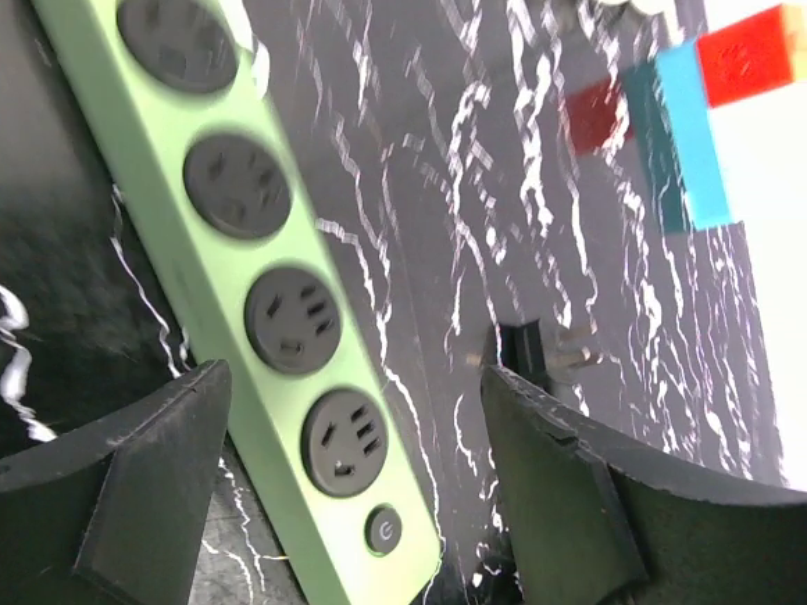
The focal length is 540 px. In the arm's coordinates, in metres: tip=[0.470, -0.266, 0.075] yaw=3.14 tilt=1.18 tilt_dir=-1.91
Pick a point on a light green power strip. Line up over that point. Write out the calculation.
Light green power strip: at (145, 121)
Where the gripper would land: (298, 387)
Gap right in the image ~ -0.055 m
Gap up in the image ~ 0.071 m
Image right, in the arm's axes = (cos(yaw), sin(yaw)) = (cos(3.14), sin(3.14)) = (-1.000, 0.002)
Image up, in the arm's axes = (-sin(yaw), cos(yaw)) = (-0.002, -1.000)
Move = gap right * image right + gap up * image up = -0.055 * (-1.000, 0.002) + 0.071 * (-0.002, -1.000) = (0.055, -0.071) m
Target = tip + move = (0.470, -0.266) + (0.055, -0.071) = (0.525, -0.337) m
Distance to move = sqrt(0.055**2 + (-0.071)**2) = 0.090 m
Lined up to begin with (within 0.02 m)? 0.090 >= 0.02, so no
